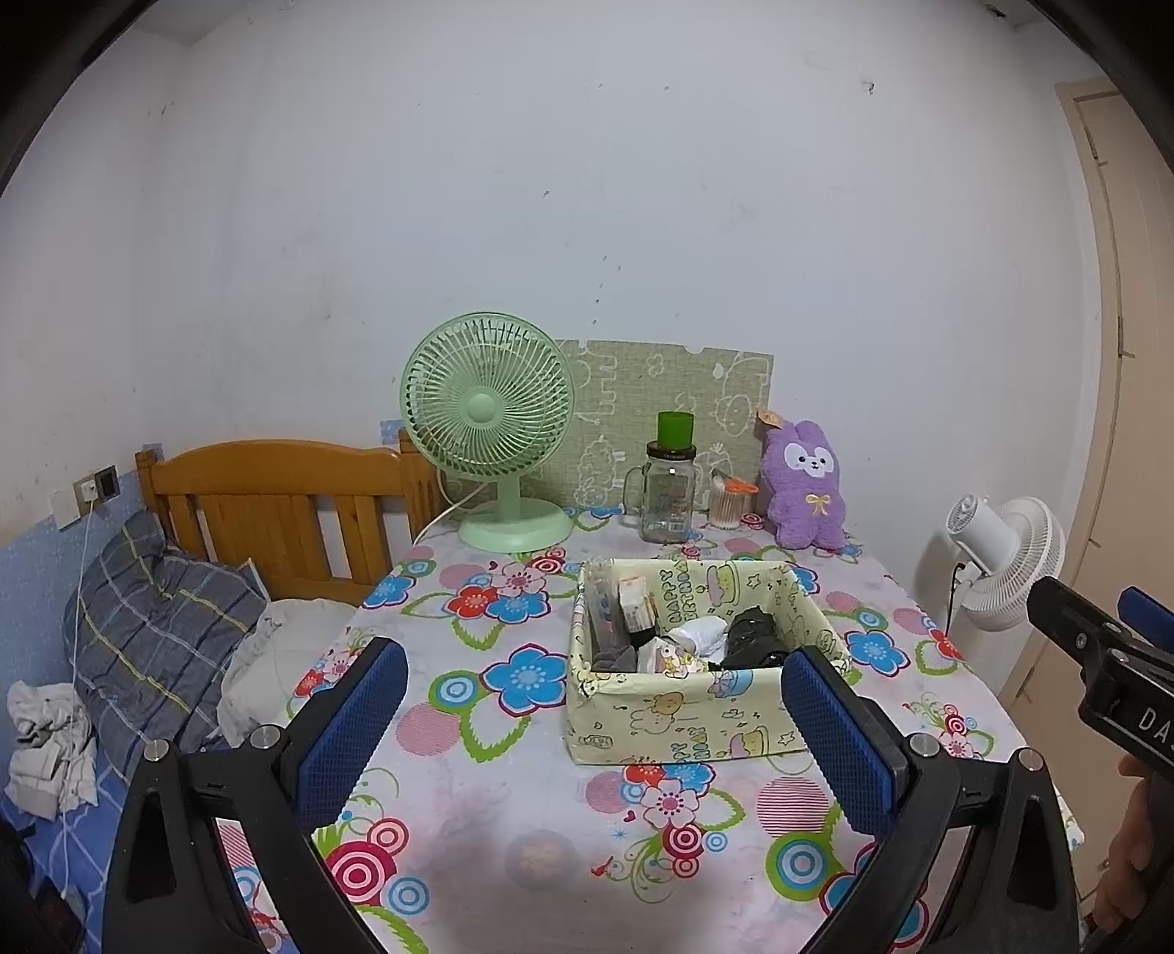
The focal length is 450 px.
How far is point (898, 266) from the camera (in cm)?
59.3
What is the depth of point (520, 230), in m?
0.62
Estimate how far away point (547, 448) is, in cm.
56.0
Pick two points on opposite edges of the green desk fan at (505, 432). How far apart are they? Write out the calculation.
Real size ≈ 19.8 cm
Edge pixels: (409, 432), (565, 432)
Size in pixels = 565 - 409 = 156 px
